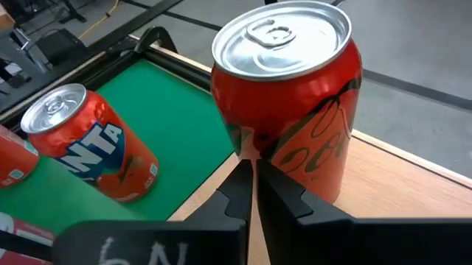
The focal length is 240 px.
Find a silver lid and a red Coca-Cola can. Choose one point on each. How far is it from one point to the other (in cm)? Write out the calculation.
Silver lid: pixel (282, 40), depth ≈ 9.9 cm
Red Coca-Cola can: pixel (13, 225), depth ≈ 20.6 cm
Difference across the image ≈ 24.3 cm
Depth difference = 20.6 - 9.9 = 10.7 cm
Distance = √(difference across the image² + depth difference²) = √(24.3² + 10.7²) = 26.6 cm
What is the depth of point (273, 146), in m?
0.11
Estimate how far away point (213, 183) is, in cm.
20.1
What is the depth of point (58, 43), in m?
1.60
